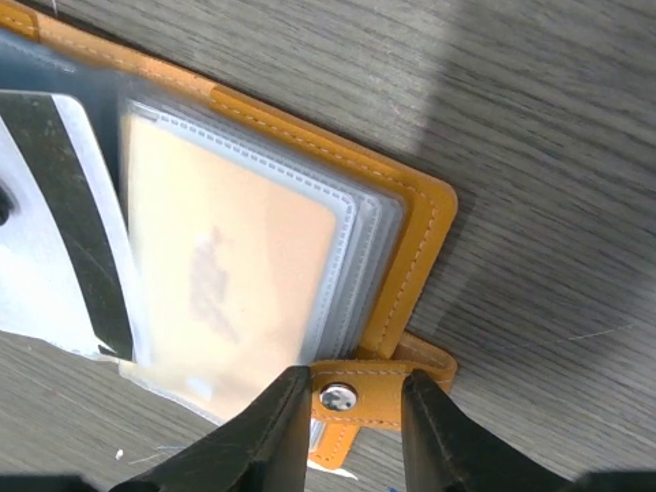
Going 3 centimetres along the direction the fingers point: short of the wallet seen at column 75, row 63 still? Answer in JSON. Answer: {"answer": true}
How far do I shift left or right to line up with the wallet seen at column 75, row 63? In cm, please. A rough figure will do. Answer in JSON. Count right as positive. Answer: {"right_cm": -6}
